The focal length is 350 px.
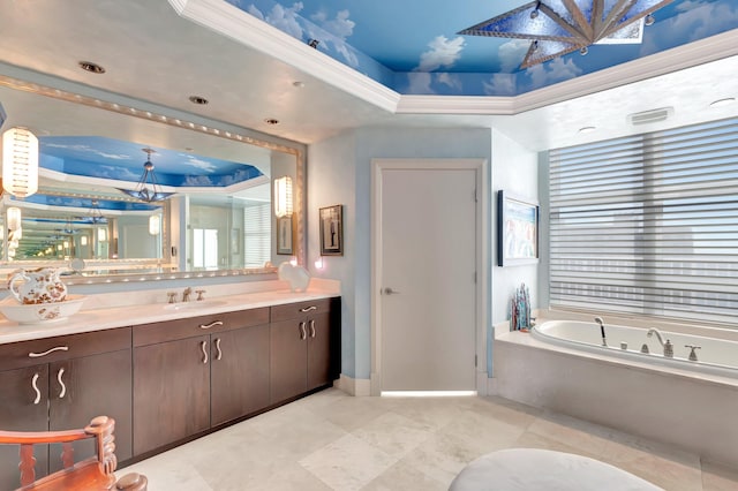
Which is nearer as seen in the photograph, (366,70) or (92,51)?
(92,51)

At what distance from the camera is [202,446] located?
2.29 m

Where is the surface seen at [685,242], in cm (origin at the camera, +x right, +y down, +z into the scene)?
(278, -3, 311)

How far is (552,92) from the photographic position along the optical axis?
2543 millimetres

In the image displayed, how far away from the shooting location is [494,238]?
3.15 m

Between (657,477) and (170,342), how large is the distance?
2942 millimetres

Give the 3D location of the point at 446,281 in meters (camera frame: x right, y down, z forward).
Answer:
(0.68, 0.32, 3.11)

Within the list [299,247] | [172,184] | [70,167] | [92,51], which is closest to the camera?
[92,51]

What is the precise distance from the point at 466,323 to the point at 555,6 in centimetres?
232

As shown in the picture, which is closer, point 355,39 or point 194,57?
point 194,57

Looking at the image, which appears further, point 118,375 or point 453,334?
point 453,334

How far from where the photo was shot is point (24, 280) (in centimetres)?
184

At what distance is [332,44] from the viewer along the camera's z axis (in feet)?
7.73

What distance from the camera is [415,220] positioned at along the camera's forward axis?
3.11m

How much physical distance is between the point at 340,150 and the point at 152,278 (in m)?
1.86

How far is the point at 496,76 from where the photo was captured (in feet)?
9.31

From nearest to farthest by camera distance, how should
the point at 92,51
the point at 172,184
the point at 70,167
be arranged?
the point at 92,51 < the point at 70,167 < the point at 172,184

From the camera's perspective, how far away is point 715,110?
8.77ft

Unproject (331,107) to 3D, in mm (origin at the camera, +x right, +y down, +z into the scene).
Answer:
(-281, -1034, 2656)

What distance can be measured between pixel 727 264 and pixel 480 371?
2.21 meters

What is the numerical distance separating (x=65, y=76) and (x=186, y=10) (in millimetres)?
1193

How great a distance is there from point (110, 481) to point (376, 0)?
2.50 metres

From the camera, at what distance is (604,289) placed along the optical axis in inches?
139
